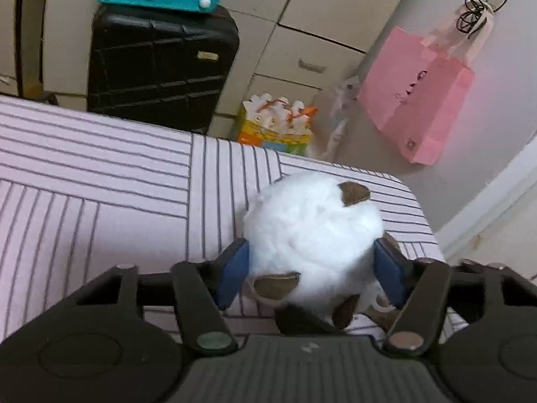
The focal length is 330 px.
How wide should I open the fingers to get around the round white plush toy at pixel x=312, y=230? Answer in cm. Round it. Approximately 6cm
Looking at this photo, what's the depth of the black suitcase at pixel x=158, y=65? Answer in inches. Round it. Approximately 26in
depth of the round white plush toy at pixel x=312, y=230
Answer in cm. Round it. Approximately 14cm
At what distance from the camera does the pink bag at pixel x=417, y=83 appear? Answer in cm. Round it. Approximately 78cm
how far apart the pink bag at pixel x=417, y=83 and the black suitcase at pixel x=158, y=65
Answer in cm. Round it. Approximately 62cm
